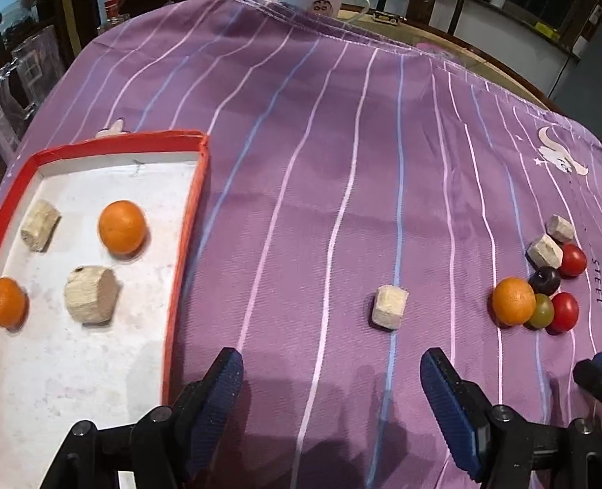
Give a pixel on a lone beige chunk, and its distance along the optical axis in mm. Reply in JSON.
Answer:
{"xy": [389, 306], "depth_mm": 160}

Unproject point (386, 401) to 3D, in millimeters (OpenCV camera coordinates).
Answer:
(47, 89, 150)

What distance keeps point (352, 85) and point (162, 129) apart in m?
0.214

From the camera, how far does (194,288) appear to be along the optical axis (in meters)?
0.179

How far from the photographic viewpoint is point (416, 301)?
0.184m

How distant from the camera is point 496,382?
6.12 inches

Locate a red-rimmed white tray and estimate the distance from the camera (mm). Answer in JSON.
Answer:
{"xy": [188, 215], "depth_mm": 174}

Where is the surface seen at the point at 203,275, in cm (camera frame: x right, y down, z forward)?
(-6.2, 1.9, 18.3)

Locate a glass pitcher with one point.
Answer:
(29, 73)

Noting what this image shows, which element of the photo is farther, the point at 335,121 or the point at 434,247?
the point at 335,121

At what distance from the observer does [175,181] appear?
0.223 meters

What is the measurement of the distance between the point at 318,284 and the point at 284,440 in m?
0.096

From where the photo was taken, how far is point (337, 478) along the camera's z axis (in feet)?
0.409

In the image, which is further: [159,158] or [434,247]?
[159,158]

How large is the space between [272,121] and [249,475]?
27.4 centimetres

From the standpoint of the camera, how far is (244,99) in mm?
279

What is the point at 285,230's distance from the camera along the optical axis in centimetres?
20.4

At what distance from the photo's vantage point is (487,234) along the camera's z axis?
8.61 inches

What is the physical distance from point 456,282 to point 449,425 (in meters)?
0.146

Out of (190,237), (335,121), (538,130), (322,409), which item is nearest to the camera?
(322,409)
